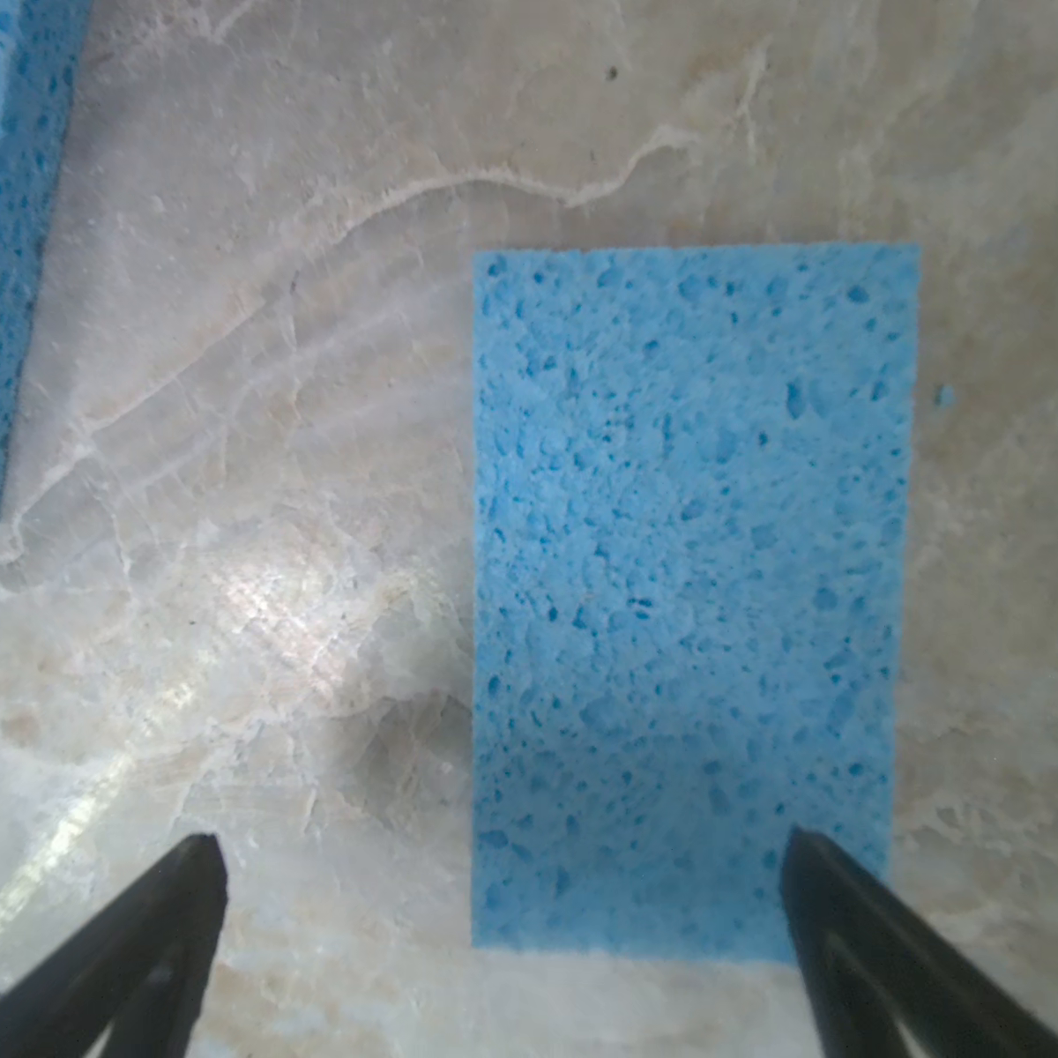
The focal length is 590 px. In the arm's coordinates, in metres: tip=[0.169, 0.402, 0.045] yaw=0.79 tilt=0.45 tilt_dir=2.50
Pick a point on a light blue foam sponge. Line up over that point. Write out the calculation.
Light blue foam sponge: pixel (697, 383)
Where the gripper would land: (501, 818)
Gap right in the image ~ 0.035 m
Gap up in the image ~ 0.074 m
Image right, in the arm's axes = (cos(yaw), sin(yaw)) = (cos(0.79), sin(0.79)) = (0.704, 0.710)
Image up, in the arm's axes = (-sin(yaw), cos(yaw)) = (-0.710, 0.704)
Move = gap right * image right + gap up * image up = 0.035 * (0.704, 0.710) + 0.074 * (-0.710, 0.704) = (-0.028, 0.077) m
New position = tip + move = (0.169, 0.402) + (-0.028, 0.077) = (0.141, 0.479) m
Distance to move = sqrt((-0.028)**2 + 0.077**2) = 0.082 m
Already lined up (within 0.02 m)? 0.082 >= 0.02, so no
